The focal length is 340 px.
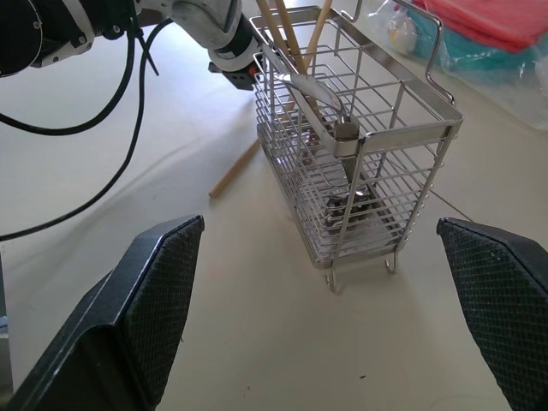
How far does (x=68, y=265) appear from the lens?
0.985 ft

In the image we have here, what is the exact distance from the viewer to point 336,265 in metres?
0.262

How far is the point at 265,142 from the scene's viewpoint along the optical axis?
1.253 feet

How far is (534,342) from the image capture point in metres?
0.063

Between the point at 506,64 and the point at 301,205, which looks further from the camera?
the point at 506,64

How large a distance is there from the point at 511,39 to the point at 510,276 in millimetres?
534

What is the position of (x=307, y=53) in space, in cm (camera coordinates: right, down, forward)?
(3.5, -13.9, 30.8)

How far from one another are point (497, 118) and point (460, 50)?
0.118 m

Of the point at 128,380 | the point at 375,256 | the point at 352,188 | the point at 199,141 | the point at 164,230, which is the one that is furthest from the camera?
the point at 199,141

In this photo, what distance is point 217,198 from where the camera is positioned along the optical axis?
355 mm

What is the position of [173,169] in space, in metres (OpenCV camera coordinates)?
(-0.110, -0.041, 0.384)

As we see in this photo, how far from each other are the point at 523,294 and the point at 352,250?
8.46 inches

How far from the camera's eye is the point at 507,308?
70 mm

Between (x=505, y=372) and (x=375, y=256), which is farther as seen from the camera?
(x=375, y=256)

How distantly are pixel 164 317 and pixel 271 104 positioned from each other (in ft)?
0.865

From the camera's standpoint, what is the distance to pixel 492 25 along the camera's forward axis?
1.535ft

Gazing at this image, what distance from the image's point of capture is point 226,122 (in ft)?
1.456
